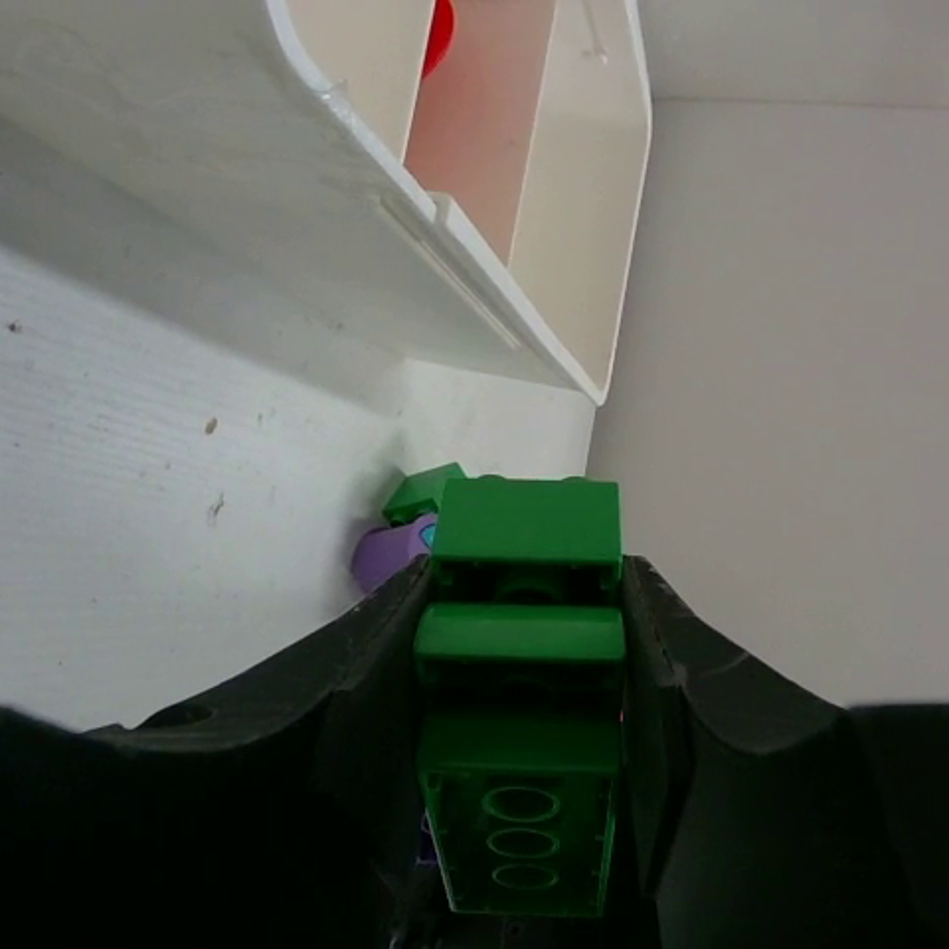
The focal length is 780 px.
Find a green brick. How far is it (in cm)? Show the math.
Location: (517, 542)
Edge pixels: (436, 538), (619, 542)
Span in the image = sqrt((619 - 436)^2 + (542 - 538)^2) = 183 px
Real span ≈ 3.1 cm
Depth = focal length * real span / span in the image = 780 * 3.1 / 183 = 13.2 cm
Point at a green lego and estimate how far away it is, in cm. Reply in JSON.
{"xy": [420, 493], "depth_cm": 35.4}
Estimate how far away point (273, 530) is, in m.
0.278
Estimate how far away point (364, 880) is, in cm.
8.5
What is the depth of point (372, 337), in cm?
31.2
